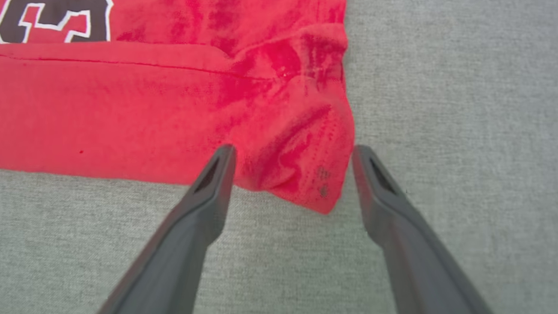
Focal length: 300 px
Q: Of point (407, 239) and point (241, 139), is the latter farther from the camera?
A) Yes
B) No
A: A
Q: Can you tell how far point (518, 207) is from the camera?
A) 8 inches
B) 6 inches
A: B
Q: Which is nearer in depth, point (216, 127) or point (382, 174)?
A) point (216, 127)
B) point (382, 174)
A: B
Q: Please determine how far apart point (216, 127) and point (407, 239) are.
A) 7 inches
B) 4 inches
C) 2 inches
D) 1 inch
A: B
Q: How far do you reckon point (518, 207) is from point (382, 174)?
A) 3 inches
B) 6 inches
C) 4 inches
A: C
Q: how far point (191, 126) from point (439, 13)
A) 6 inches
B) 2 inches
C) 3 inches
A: A
